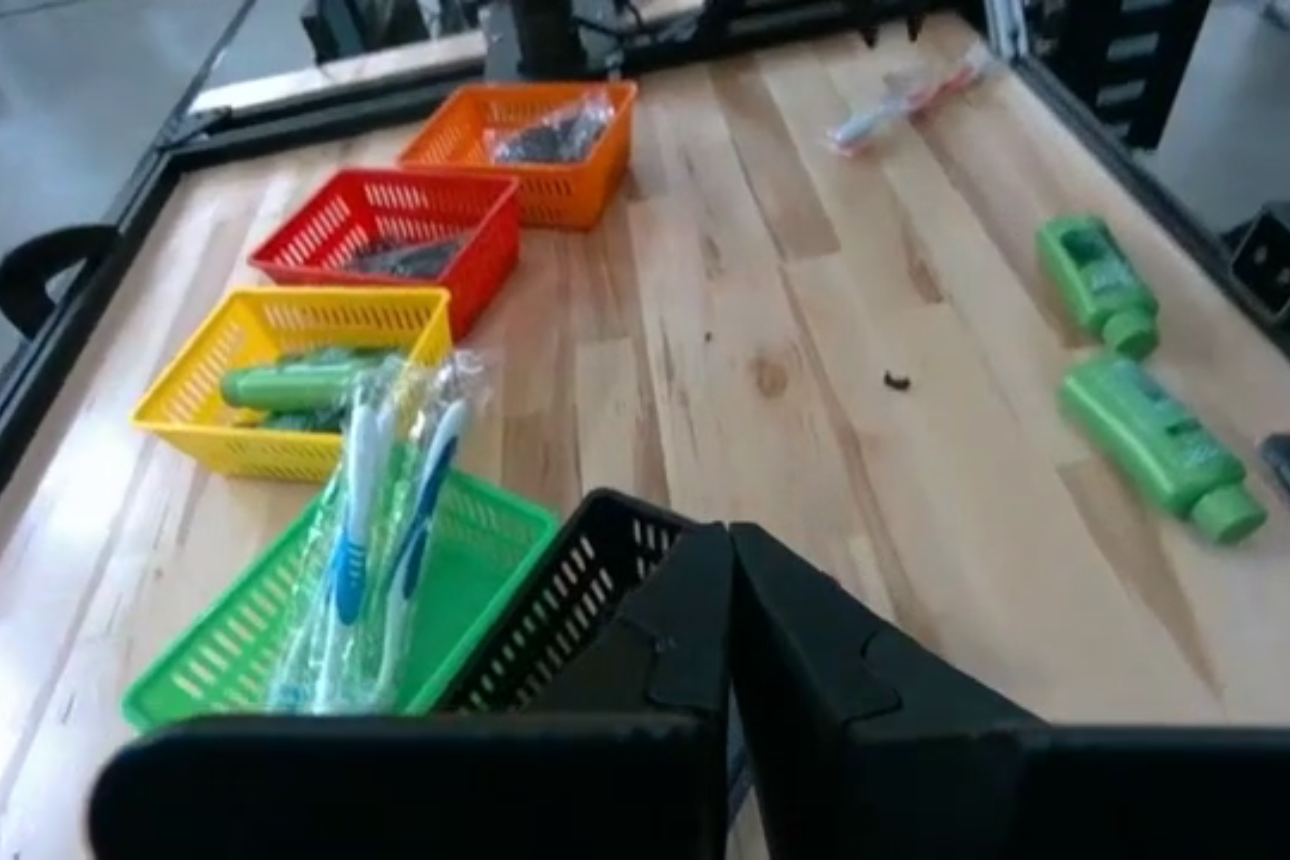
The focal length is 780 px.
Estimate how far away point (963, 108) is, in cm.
59.5
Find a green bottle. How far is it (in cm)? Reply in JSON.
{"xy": [1140, 426], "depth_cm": 34.9}
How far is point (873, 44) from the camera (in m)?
0.687
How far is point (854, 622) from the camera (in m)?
0.074
